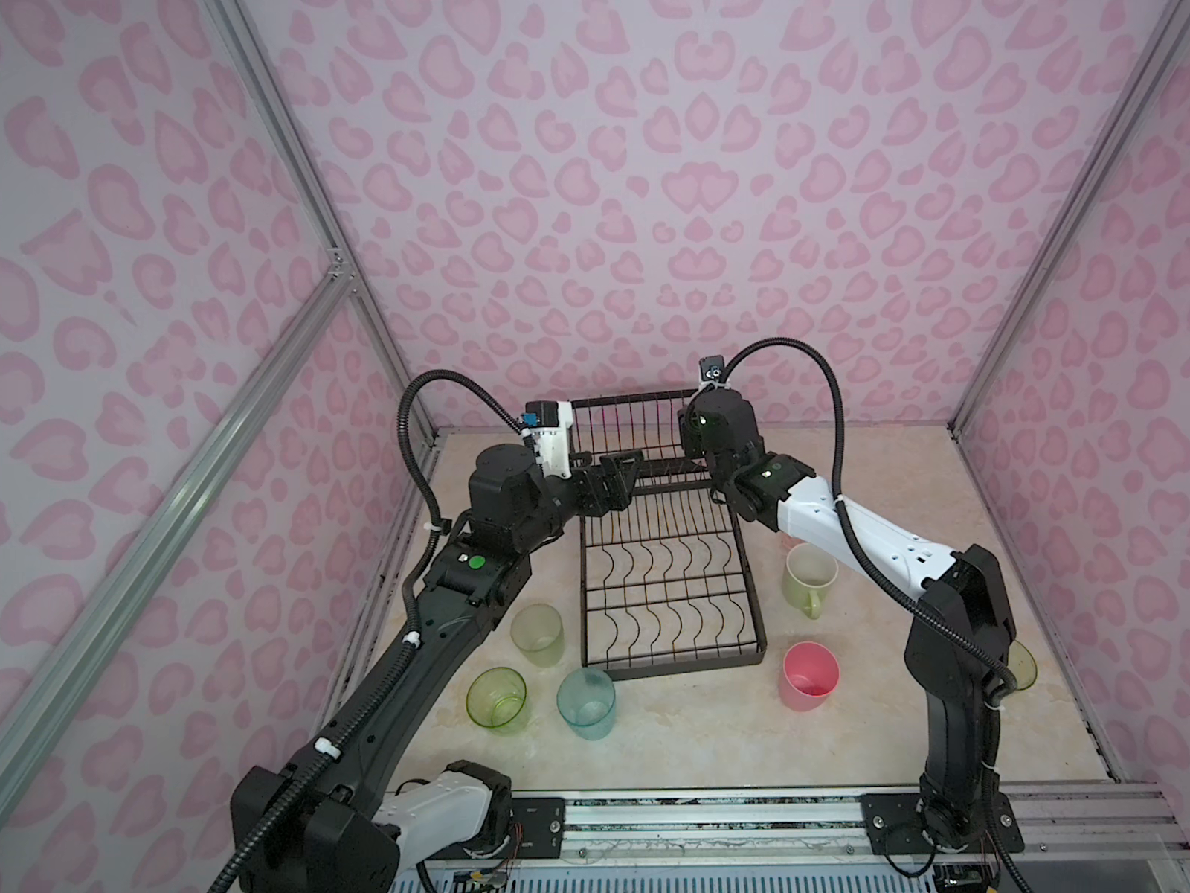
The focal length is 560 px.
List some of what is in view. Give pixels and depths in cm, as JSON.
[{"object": "aluminium frame diagonal bar", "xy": [335, 289], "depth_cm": 88.6}, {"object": "pink cup", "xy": [810, 673], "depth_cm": 85.9}]
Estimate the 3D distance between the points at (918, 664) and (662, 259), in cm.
75.0
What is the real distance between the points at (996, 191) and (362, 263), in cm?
105.5
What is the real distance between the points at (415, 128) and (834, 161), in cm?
63.2
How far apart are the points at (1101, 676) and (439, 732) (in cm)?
103.4
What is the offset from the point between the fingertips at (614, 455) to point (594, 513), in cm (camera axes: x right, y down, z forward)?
-1.6, 7.2, -8.2
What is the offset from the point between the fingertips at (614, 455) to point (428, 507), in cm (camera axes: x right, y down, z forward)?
-18.1, 6.0, -15.5
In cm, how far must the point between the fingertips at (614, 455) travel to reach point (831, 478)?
28.2
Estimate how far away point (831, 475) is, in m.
0.616
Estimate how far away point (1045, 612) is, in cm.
99.8
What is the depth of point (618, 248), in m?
0.964
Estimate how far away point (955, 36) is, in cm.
74.6
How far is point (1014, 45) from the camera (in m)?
0.743
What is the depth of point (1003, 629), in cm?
53.0
